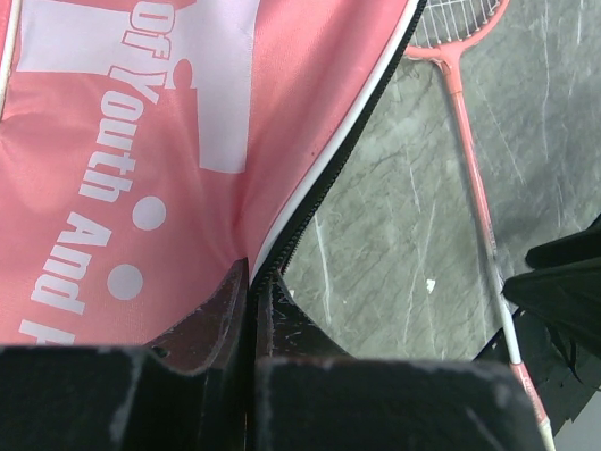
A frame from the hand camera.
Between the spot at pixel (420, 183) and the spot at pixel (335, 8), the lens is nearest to the spot at pixel (335, 8).
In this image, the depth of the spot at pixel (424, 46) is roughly 28.6 centimetres.
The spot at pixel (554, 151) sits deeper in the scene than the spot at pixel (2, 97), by 19.7 centimetres.
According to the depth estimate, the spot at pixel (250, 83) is 16.2 centimetres from the camera.
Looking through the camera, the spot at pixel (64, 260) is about 17.0 centimetres away.
